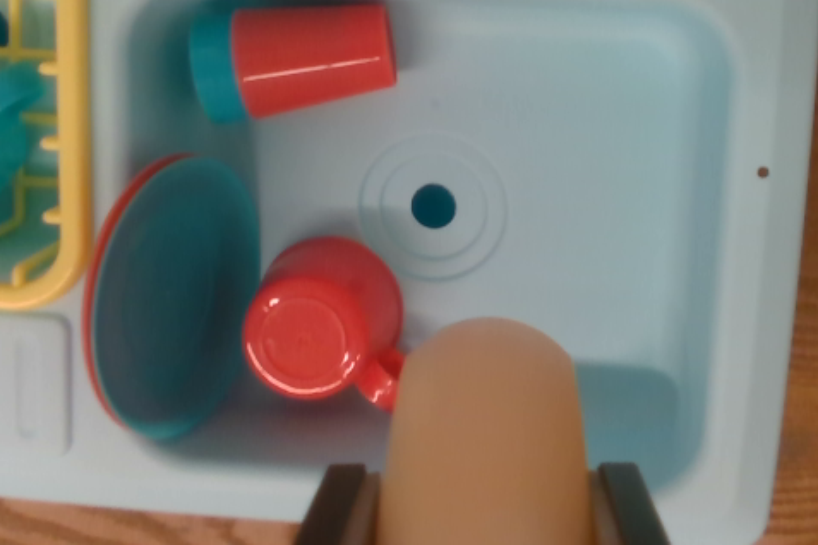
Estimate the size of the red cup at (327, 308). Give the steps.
True span ~ 6.2 cm
Edges: (315, 398), (337, 237)
Span in the image = sqrt((337 - 315)**2 + (398 - 237)**2) = 162 px
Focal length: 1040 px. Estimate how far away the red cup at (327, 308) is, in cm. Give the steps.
Distance = focal length * true span / span in the image = 1040 * 6.2 / 162 = 39.8 cm
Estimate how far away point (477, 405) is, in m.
0.152
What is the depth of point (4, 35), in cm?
41.1
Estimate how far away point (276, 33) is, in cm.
37.0
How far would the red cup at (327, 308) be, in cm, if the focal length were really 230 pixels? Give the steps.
Distance = focal length * true span / span in the image = 230 * 6.2 / 162 = 8.8 cm
